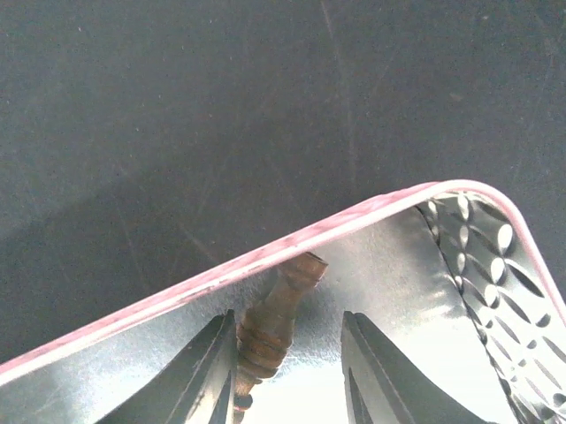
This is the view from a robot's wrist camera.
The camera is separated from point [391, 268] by 0.11 m.
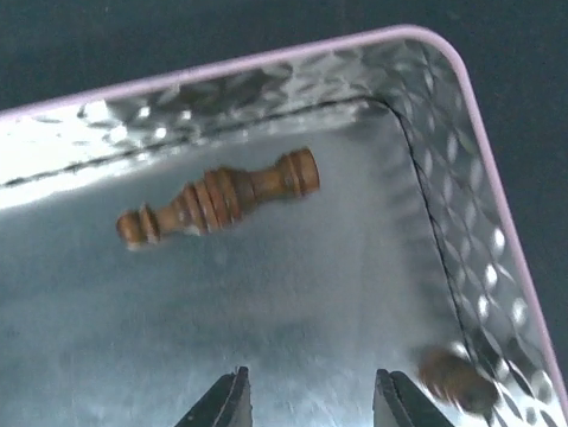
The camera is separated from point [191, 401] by 0.14 m.
